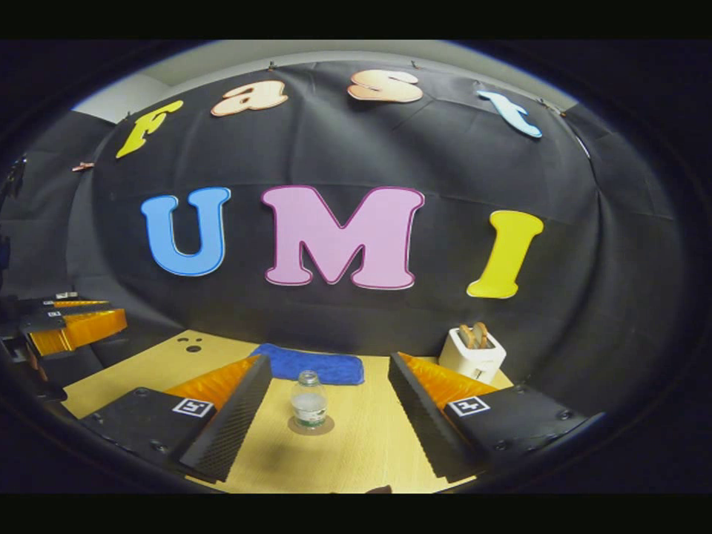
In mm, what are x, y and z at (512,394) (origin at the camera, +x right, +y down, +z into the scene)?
(71, 58, 76)

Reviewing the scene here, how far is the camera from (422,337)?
2.484ft

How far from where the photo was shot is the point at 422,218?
0.664 metres

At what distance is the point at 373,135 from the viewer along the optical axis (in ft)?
2.022

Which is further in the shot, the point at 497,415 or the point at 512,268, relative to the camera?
the point at 512,268

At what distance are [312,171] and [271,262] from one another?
323 millimetres

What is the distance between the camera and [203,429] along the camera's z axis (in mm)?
52

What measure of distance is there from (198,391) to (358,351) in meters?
0.730

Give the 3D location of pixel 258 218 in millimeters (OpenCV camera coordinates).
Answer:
(-278, -168, 662)

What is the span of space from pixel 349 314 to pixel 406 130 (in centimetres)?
65.5

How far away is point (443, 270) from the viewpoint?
0.702m

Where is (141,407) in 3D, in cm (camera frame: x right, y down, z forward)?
(-7.8, 5.7, 4.7)

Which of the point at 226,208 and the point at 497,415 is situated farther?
the point at 226,208

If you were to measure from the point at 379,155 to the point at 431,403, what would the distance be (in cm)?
69.1

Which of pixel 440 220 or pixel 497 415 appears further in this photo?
pixel 440 220

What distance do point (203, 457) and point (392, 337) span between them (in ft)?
2.486

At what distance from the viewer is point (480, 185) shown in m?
0.652

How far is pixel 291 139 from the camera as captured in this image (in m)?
0.620

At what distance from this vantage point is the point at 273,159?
630mm

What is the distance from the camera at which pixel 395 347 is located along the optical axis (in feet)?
2.500

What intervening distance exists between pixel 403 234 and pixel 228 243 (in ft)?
1.695
